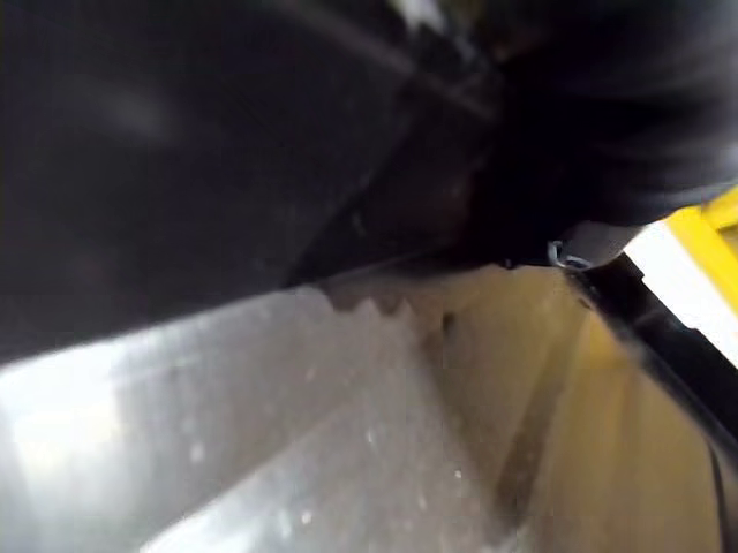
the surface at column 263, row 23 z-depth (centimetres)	5
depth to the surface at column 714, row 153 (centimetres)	7
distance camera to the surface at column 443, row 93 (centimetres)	8
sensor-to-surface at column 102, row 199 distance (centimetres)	7
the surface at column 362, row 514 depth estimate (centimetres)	7
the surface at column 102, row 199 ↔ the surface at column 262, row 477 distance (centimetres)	6
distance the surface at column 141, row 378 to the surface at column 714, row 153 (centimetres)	11
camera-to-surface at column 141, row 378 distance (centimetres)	6
